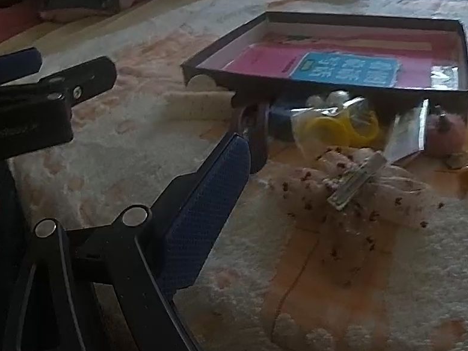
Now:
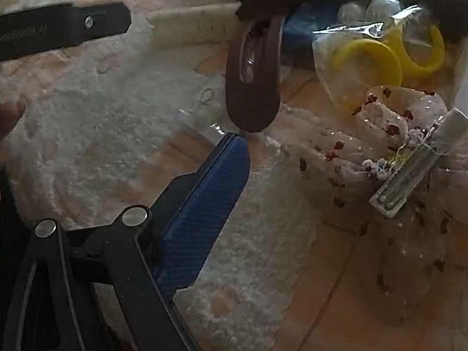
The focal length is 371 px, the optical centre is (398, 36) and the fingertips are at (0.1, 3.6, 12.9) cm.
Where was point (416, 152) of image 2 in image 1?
[354, 174]
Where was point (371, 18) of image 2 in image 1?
[329, 105]
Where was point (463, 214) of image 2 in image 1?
[385, 212]
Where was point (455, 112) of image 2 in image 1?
[377, 153]
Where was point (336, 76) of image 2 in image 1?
[305, 139]
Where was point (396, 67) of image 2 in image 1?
[345, 135]
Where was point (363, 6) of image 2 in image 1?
[323, 97]
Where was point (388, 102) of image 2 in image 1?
[339, 151]
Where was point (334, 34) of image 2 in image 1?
[305, 111]
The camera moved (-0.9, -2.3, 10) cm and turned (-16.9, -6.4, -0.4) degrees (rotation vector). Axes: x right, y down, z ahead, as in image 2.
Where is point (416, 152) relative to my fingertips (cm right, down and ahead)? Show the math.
In image 1: (354, 174)
Lens distortion: too large to triangulate
Depth ≈ 12.9 cm
Right of the camera ≈ 0.6 cm
Down from the camera ≈ 4.2 cm
Offset = (right, down, depth) - fingertips = (0.6, 4.2, 12.9) - (0.1, 3.6, 12.9) = (0.5, 0.6, 0.0) cm
Between the fingers? yes
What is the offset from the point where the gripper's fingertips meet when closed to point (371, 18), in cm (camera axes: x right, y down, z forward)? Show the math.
In image 1: (329, 105)
Lens distortion: too large to triangulate
Depth ≈ 21.7 cm
Right of the camera = (x - centre x) * depth / focal length = (371 - 398) * 21.7 / 371 = -1.6 cm
Down from the camera = (y - centre y) * depth / focal length = (18 - 36) * 21.7 / 371 = -1.1 cm
Offset = (right, down, depth) - fingertips = (-1.6, -1.1, 21.7) - (0.1, 3.6, 12.9) = (-1.7, -4.7, 8.8) cm
Between the fingers? no
